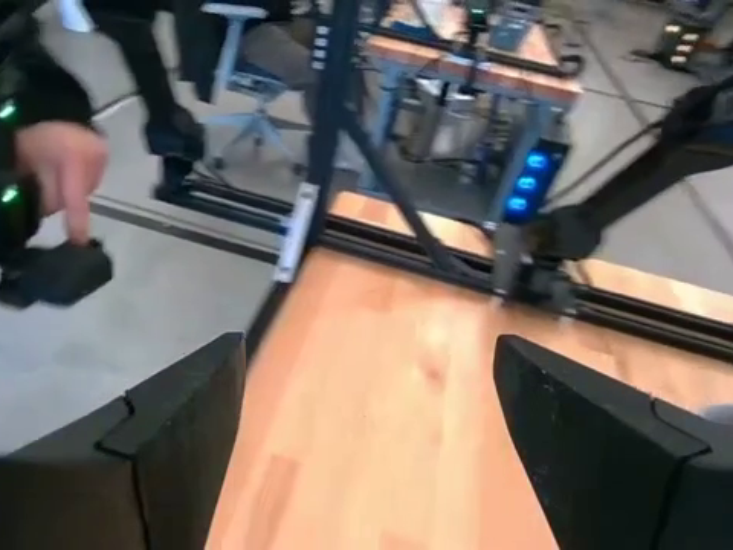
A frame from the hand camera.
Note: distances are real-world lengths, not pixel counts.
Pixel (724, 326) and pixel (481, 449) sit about 51 cm from each other.
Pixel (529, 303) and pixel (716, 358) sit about 29 cm from each other.
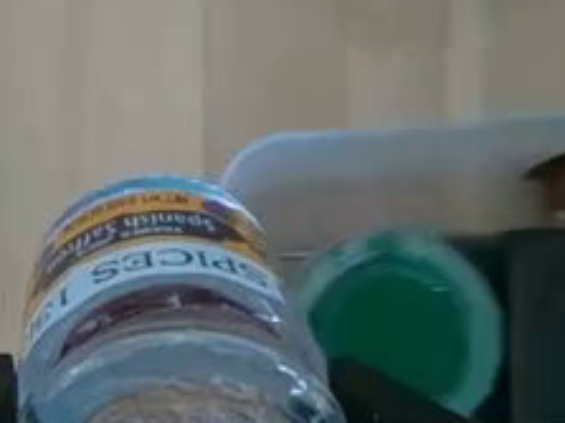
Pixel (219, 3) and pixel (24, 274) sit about 11 cm from each other.
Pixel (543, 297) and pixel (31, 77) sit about 17 cm from each other.
